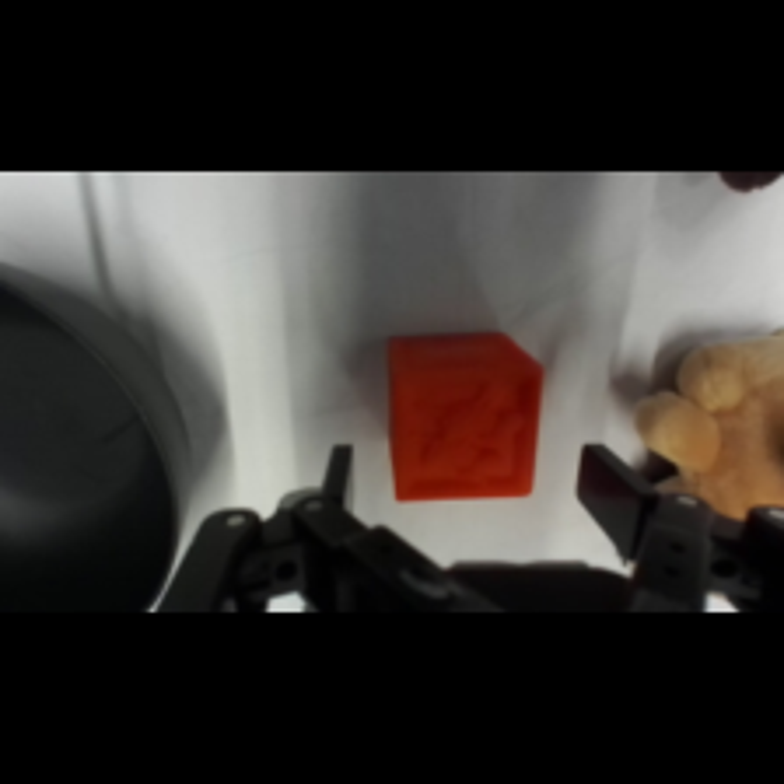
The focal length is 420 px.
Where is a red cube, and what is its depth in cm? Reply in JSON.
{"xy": [463, 418], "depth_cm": 15.9}
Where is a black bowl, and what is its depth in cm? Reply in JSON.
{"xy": [89, 439], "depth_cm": 21.0}
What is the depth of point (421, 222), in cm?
18.4
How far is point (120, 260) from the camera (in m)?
0.185
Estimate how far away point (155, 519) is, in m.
0.205
